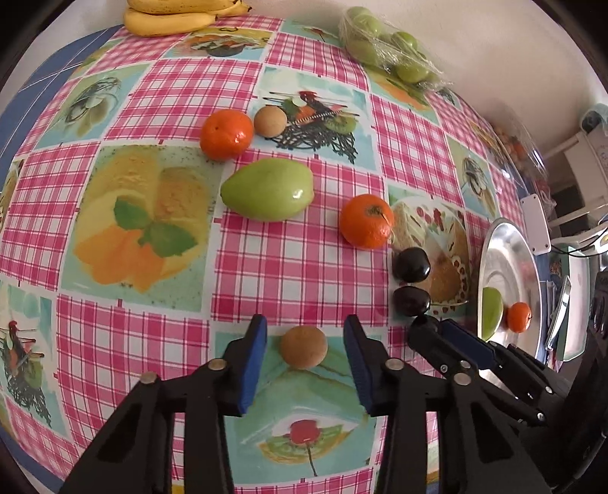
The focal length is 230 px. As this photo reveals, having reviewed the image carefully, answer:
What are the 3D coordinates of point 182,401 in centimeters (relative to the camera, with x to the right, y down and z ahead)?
(-4.2, 4.8, 6.2)

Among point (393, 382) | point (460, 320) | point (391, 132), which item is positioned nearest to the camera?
point (393, 382)

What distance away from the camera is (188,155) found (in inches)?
5.58

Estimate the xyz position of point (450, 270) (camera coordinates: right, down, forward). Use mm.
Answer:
(141, 9, 193)

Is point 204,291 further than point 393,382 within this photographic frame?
Yes

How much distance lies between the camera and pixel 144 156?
0.131 metres

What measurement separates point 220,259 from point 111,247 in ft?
0.259

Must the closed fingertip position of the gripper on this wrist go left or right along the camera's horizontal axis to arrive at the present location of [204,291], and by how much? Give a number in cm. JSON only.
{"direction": "left", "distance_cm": 5.8}

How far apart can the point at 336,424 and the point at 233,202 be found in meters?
0.159

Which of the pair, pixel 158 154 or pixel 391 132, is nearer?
pixel 158 154

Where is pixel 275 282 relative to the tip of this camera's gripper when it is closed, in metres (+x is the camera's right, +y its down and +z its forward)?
(-0.017, -0.021, 0.012)

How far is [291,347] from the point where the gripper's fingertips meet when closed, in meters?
0.017

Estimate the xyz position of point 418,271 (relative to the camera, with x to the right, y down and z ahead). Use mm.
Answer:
(84, 7, 156)

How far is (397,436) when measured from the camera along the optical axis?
0.046 meters

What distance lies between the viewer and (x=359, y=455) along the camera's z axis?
130mm

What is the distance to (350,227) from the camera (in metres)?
0.144

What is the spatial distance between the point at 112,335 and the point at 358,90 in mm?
319

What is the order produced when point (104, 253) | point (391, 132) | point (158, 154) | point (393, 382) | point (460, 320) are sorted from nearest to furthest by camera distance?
point (393, 382)
point (104, 253)
point (158, 154)
point (460, 320)
point (391, 132)

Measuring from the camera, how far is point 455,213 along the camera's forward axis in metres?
0.212

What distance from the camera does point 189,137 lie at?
0.473ft

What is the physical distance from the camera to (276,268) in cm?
14.5

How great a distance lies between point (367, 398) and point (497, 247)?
11.31 inches

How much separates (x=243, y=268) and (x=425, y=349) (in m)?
0.129

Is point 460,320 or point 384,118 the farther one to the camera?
point 384,118

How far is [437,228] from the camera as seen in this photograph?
19.6 cm

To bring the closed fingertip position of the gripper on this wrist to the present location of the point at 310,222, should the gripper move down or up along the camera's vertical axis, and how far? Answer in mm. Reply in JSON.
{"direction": "up", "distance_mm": 61}

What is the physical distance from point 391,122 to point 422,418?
10.37 inches
